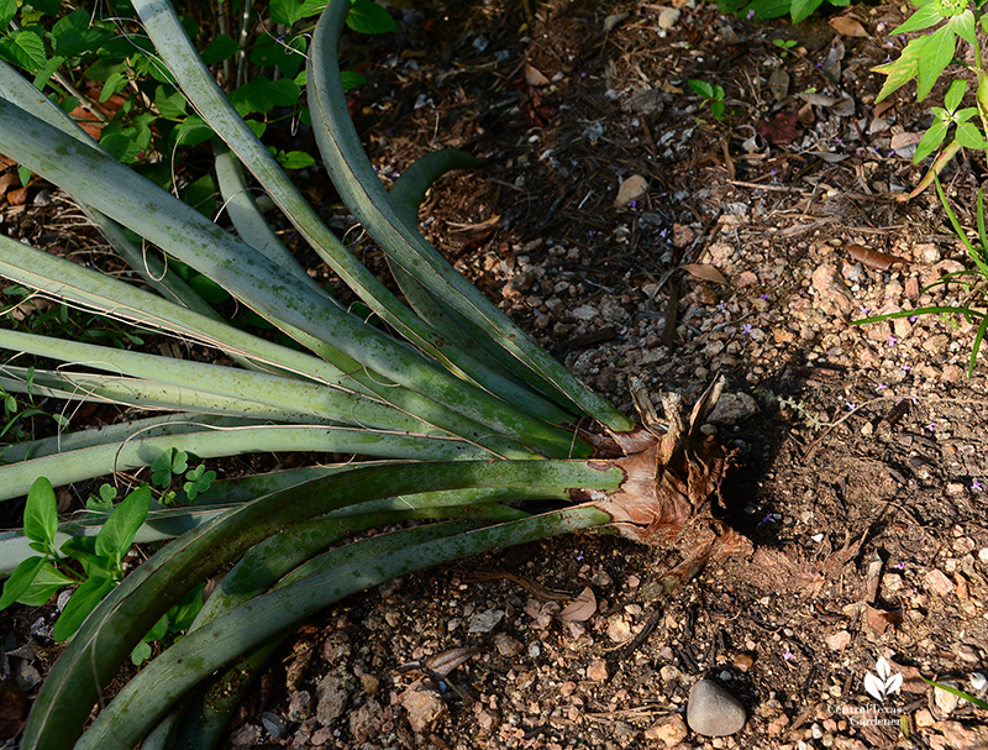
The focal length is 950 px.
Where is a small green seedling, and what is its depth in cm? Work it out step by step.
Position in the image: (175, 471)
Opposite edges: (151, 466), (211, 483)
Span in pixels = sqrt((211 - 151)**2 + (483 - 466)**2) = 62 px
Physical span ~ 5.6 cm
Depth = focal length * physical span / span in pixels = 950 * 5.6 / 62 = 85.8 cm
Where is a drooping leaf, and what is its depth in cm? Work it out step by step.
Position in the image: (124, 524)
Opposite edges: (104, 555), (147, 486)
Span in pixels = sqrt((147 - 104)**2 + (555 - 486)**2) = 81 px
Physical span ~ 6.4 cm
Depth = focal length * physical span / span in pixels = 950 * 6.4 / 81 = 75.1 cm
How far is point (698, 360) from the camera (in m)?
0.98
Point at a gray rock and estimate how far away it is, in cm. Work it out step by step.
Position in the image: (714, 711)
Opposite edges: (689, 691), (740, 729)
Span in pixels = sqrt((740 - 689)**2 + (729 - 691)**2) = 64 px
Physical span ~ 5.0 cm
Depth = focal length * physical span / span in pixels = 950 * 5.0 / 64 = 74.2 cm
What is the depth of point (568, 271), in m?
1.11
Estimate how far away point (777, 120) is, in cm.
114.5
